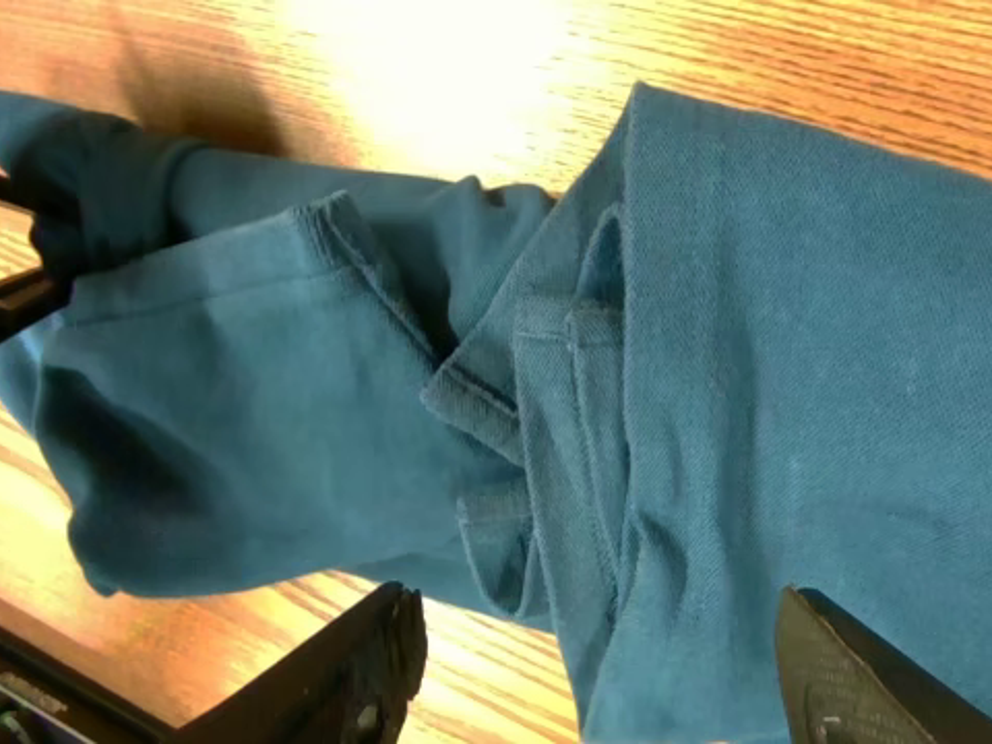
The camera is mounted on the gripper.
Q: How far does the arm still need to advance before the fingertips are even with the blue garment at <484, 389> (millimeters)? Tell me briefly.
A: About 104 millimetres.
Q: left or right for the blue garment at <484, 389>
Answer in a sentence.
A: For the blue garment at <484, 389>, it's left.
